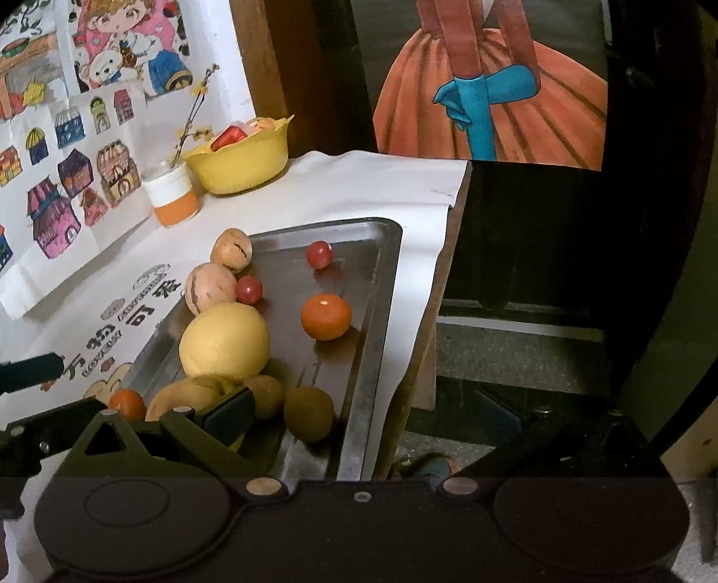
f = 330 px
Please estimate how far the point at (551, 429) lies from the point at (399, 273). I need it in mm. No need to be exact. about 216 millimeters
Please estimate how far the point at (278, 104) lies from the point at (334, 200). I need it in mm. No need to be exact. about 341 millimeters
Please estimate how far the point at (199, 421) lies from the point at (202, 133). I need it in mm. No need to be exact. about 561 millimeters
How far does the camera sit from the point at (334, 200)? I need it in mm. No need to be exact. about 437 millimeters
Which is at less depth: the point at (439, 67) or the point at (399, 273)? the point at (399, 273)
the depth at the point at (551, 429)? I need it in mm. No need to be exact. about 78 millimeters
